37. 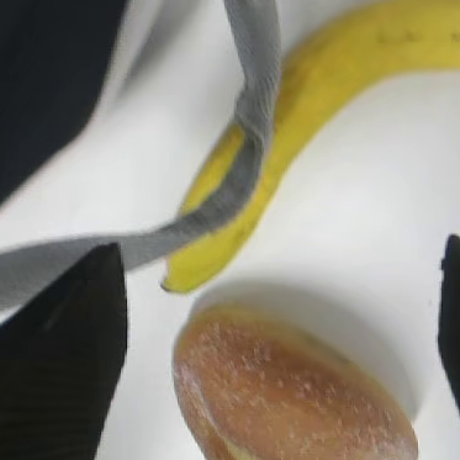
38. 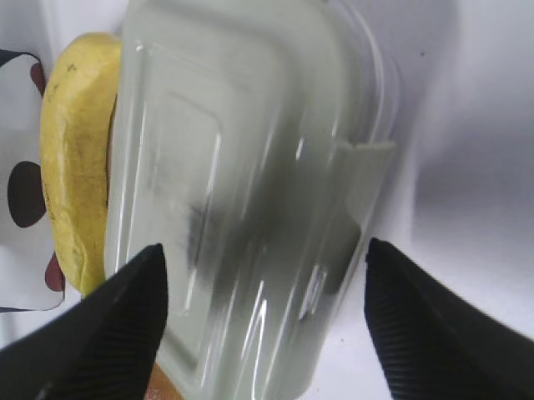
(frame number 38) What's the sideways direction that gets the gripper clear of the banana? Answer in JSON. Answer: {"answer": "right"}
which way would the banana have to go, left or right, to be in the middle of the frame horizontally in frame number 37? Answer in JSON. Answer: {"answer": "left"}
